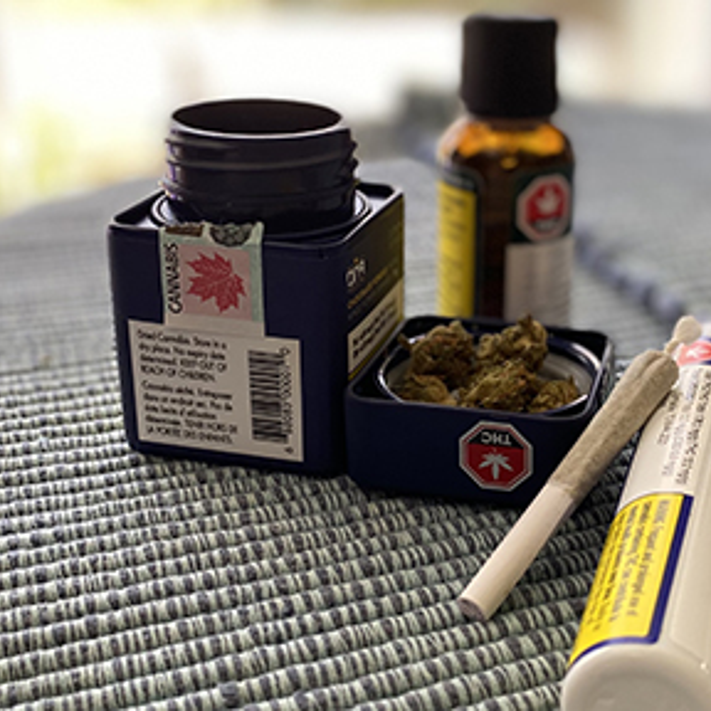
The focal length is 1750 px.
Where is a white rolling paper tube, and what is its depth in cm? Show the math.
Pixel: (576, 472)
Edges: (467, 615), (694, 319)
Span in pixels = √((694 - 467)² + (615 - 319)²) = 373 px
Physical span ≈ 8.0 cm
Depth = focal length · physical span / span in pixels = 1750 · 8.0 / 373 = 37.5 cm
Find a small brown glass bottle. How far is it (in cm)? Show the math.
Pixel: (507, 178)
Edges: (504, 317), (509, 18)
Span in pixels = √((509 - 504)² + (317 - 18)²) = 299 px
Physical span ≈ 7.8 cm
Depth = focal length · physical span / span in pixels = 1750 · 7.8 / 299 = 45.7 cm
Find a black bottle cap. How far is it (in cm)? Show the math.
Pixel: (509, 67)
Edges: (499, 16), (517, 117)
Span in pixels = √((517 - 499)² + (117 - 16)²) = 103 px
Physical span ≈ 2.6 cm
Depth = focal length · physical span / span in pixels = 1750 · 2.6 / 103 = 44.2 cm
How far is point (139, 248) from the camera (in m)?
0.392
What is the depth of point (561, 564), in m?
0.375
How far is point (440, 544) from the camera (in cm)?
38.1
